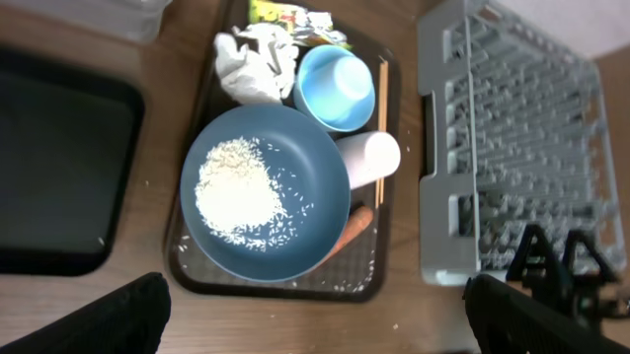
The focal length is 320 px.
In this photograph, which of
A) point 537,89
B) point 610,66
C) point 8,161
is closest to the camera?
point 8,161

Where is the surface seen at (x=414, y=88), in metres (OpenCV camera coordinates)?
(0.176, -0.158, 0.567)

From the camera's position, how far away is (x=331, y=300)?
16.78 inches

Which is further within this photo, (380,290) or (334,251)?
(380,290)

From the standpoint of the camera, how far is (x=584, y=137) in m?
0.725

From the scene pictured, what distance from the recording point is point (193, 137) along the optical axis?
0.373m

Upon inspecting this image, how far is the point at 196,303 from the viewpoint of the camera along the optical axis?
351 mm

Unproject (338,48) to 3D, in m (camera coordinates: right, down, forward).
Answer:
(0.031, -0.170, 0.424)

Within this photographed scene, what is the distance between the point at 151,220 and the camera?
0.341m

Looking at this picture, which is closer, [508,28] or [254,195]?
[254,195]

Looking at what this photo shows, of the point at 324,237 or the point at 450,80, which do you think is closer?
the point at 324,237

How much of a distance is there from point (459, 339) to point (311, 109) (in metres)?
0.457

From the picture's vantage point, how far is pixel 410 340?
0.485 metres

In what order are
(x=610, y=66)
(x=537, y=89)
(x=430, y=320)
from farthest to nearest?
(x=610, y=66) > (x=537, y=89) > (x=430, y=320)

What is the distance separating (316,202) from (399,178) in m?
0.166

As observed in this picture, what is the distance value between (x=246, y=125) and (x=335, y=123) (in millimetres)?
118

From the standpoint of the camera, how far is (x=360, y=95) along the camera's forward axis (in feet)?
1.284

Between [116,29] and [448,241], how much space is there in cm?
50.5

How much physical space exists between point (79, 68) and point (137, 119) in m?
0.074

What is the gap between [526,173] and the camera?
62.8 cm

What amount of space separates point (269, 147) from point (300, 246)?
0.433ft

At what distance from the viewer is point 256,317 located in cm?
38.0

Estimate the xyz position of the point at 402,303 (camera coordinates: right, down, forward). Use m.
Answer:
(0.134, 0.194, 0.489)
